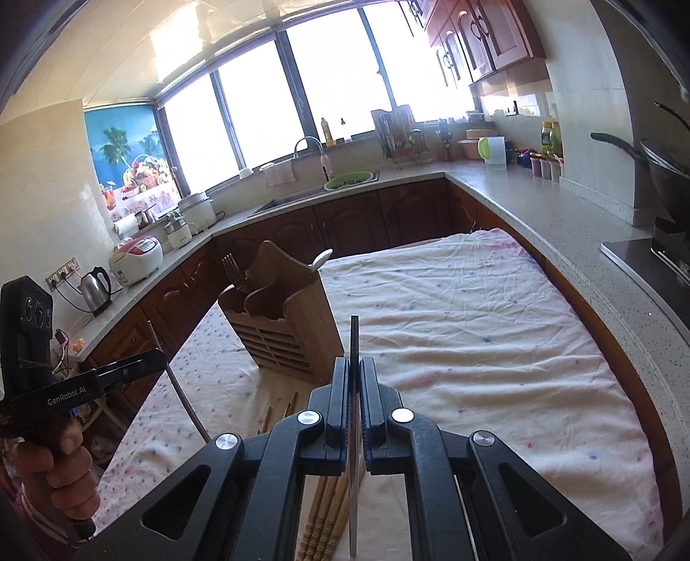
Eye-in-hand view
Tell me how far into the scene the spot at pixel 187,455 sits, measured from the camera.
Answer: I'd estimate 27.4 cm.
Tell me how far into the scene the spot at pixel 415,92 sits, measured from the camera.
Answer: I'd estimate 149.2 cm.
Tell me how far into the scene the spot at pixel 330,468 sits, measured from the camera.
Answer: I'd estimate 6.5 cm.
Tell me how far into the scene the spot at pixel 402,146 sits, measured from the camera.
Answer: I'd estimate 143.1 cm.
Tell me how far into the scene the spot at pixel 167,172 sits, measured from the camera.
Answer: I'd estimate 182.6 cm.
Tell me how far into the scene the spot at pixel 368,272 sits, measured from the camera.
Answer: I'd estimate 57.3 cm.
